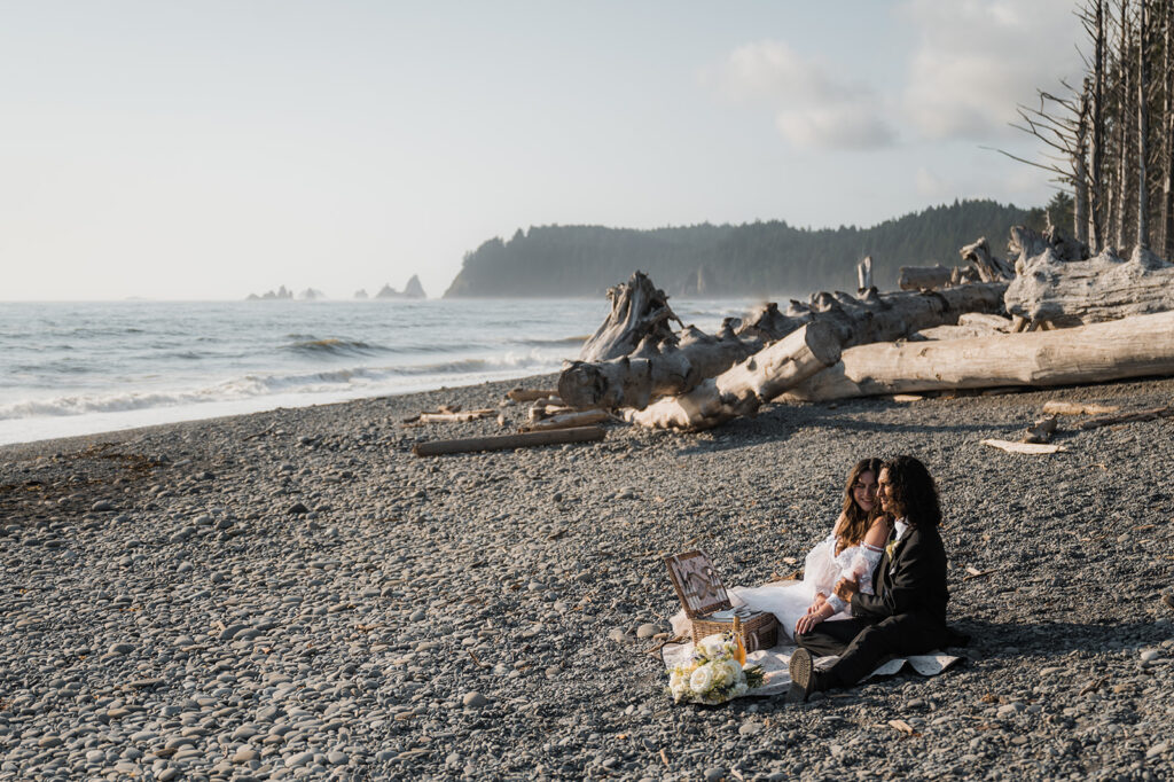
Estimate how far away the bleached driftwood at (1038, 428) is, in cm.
813.3
